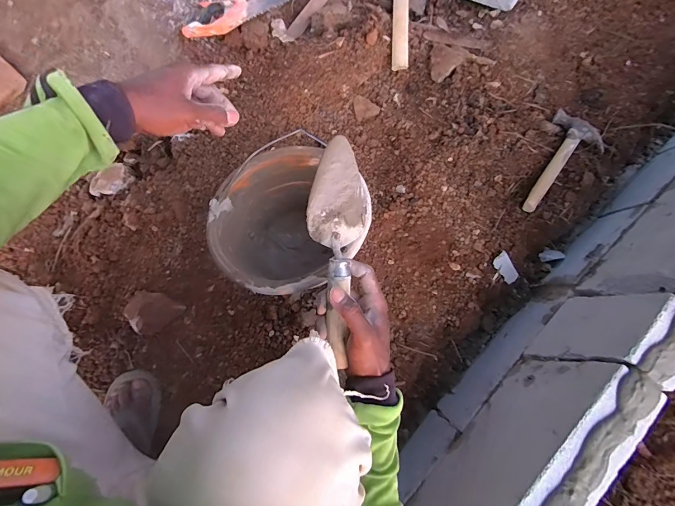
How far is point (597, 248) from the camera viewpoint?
0.712 metres

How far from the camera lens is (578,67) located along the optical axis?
2.639 feet

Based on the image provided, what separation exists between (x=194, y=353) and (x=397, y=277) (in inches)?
16.75

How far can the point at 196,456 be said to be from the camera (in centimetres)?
24.1

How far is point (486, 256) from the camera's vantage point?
2.252ft

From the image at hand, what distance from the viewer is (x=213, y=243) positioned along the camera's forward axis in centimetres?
53.8

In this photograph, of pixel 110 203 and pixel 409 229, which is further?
pixel 110 203

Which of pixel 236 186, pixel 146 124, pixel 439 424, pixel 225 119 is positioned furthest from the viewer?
pixel 439 424

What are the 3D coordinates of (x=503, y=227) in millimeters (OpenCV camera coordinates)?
(336, -53, 700)

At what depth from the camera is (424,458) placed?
0.639 m

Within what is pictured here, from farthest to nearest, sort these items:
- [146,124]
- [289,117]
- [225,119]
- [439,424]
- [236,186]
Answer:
1. [289,117]
2. [439,424]
3. [236,186]
4. [225,119]
5. [146,124]

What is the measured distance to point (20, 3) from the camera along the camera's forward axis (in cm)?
86.6

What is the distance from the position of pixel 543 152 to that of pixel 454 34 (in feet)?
1.291

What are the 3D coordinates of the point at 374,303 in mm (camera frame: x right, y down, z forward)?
(45, 61, 418)

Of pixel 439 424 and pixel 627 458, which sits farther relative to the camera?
pixel 439 424

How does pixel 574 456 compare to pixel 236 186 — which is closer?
pixel 574 456

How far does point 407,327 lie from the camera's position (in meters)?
0.666

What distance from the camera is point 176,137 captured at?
2.458 feet

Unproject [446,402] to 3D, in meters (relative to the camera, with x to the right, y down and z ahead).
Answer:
(0.228, 0.314, 0.727)

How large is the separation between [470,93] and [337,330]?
65.7 cm

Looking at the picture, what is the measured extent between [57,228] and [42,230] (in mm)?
42

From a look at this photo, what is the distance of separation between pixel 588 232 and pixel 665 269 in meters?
0.325

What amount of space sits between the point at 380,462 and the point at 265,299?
1.229ft
